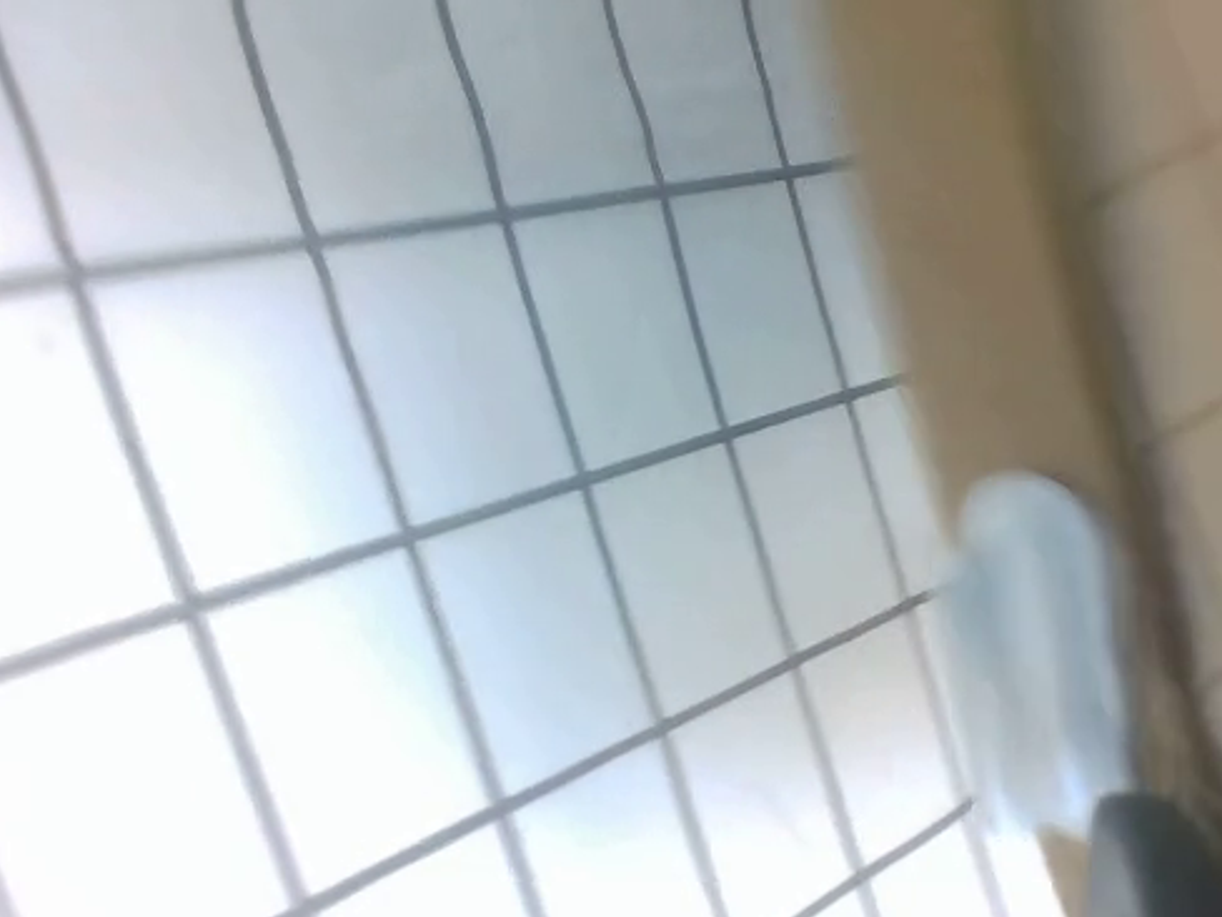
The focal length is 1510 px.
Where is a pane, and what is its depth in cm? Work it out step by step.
Location: (336, 670)
Endpoints: (306, 584), (395, 850)
Size in pixels = sqrt((395 - 306)^2 + (850 - 584)^2) = 280 px
Real size: about 4.6 cm
Depth = focal length * real size / size in pixels = 1510 * 4.6 / 280 = 24.8 cm
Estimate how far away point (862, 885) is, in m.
0.327
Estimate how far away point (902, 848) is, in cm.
33.8
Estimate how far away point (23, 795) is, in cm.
21.3
